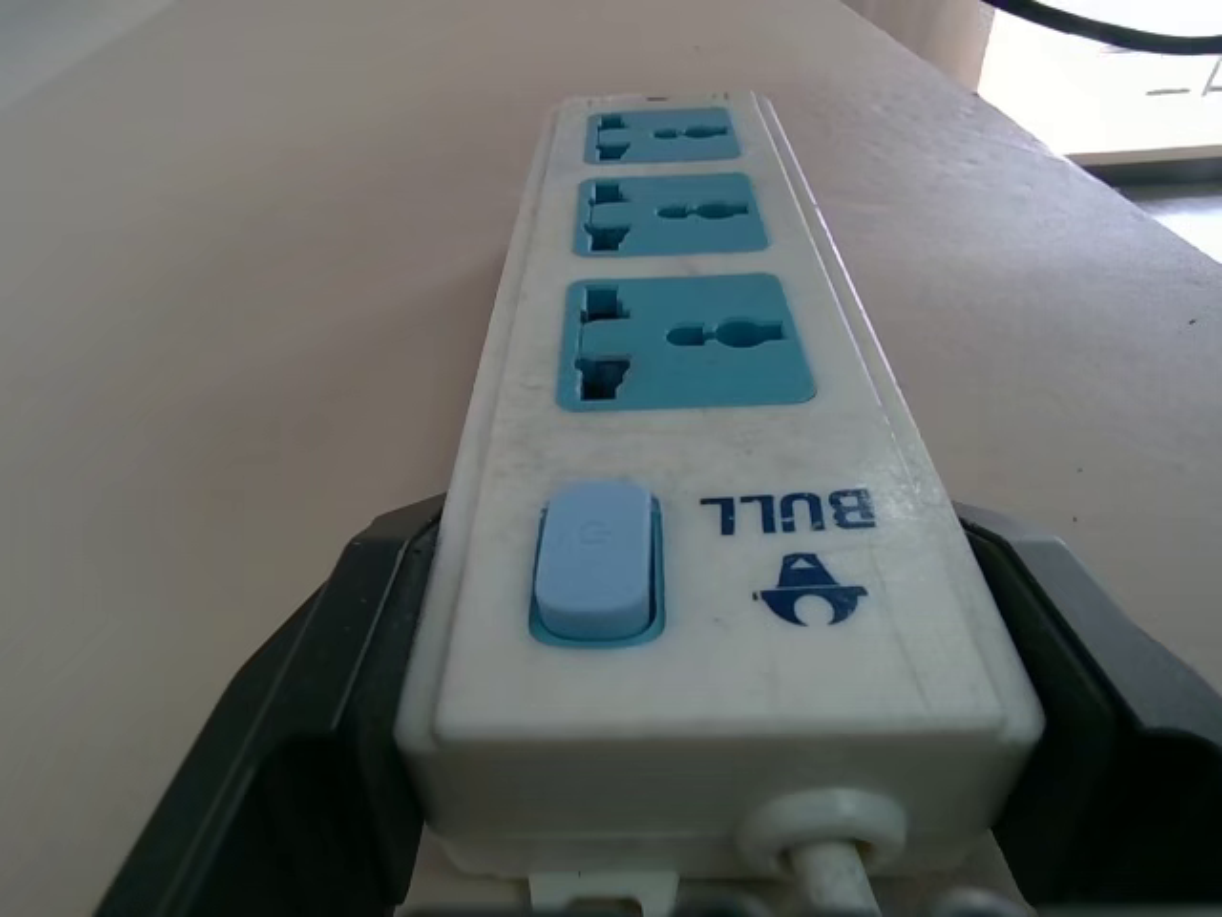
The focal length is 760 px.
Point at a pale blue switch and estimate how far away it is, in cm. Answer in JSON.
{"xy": [596, 558], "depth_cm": 7.1}
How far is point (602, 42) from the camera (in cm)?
35.8
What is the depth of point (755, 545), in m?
0.075
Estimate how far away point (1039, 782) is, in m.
0.065
